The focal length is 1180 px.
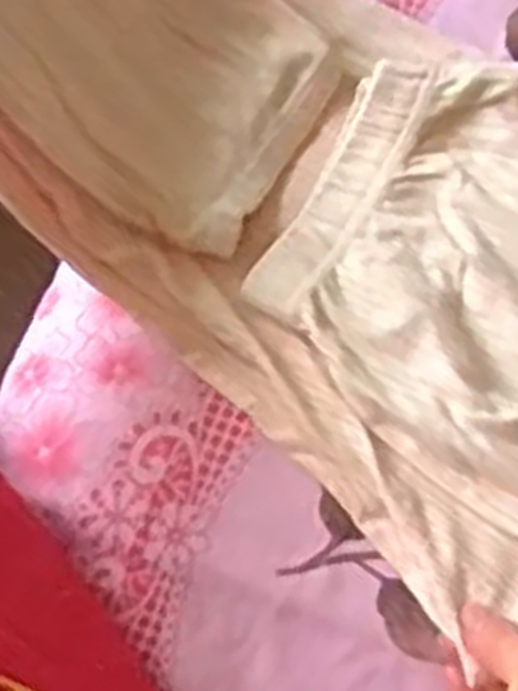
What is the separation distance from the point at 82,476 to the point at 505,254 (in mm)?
229

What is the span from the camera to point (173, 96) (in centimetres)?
57.0

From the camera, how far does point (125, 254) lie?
1.839 feet

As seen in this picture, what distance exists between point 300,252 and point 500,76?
13.8cm

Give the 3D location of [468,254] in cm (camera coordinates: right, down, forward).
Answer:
(10.2, -4.5, 57.0)

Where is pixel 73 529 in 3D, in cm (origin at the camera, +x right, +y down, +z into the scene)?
(-8.5, 8.5, 55.8)

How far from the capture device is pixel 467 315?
1.849ft

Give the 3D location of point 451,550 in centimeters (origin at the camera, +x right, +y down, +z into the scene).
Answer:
(8.6, 9.1, 52.5)

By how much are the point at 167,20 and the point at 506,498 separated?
0.277 metres

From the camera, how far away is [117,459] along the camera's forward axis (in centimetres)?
56.7

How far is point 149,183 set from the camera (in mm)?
562

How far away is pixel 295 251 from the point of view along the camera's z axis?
56.8 centimetres

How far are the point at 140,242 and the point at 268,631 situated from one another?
0.617 feet

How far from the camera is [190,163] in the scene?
0.574 m

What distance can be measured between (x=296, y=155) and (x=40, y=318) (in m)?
0.156

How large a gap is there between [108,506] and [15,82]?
7.76 inches

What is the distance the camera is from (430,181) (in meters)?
0.579

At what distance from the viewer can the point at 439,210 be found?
574 mm
